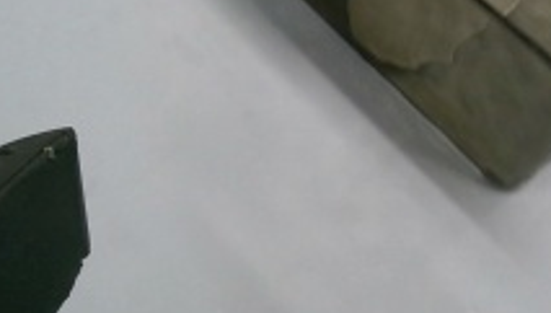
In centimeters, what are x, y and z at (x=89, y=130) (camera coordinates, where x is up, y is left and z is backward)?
(1.1, 7.6, -23.6)

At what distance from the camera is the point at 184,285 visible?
0.211 meters

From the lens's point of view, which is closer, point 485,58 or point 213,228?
point 485,58

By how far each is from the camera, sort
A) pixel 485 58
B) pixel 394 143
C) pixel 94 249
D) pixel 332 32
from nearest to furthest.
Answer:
pixel 485 58 → pixel 94 249 → pixel 394 143 → pixel 332 32

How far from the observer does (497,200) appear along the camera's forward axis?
23.1cm

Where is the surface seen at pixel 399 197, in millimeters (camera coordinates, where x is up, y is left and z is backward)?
(-17, -51, -229)

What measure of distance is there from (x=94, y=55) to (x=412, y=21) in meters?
0.139

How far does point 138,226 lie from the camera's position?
22.0 cm

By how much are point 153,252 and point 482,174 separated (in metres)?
0.137

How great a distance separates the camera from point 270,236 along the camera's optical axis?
0.220 meters

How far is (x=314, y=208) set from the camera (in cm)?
22.6

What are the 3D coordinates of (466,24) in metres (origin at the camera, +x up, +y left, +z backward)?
(0.045, -0.066, -0.187)

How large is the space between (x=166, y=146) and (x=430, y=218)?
0.111 m

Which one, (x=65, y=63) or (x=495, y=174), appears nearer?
(x=495, y=174)

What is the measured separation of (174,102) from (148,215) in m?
0.051

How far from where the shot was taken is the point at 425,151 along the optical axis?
239mm

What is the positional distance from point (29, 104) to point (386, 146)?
0.151m

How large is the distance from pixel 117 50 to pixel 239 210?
0.307 feet

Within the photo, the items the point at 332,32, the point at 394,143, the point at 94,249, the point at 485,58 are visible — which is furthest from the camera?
the point at 332,32

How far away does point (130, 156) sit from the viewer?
0.761 feet

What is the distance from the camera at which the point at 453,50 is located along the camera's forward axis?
0.201 m

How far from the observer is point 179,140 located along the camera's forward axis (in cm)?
23.6
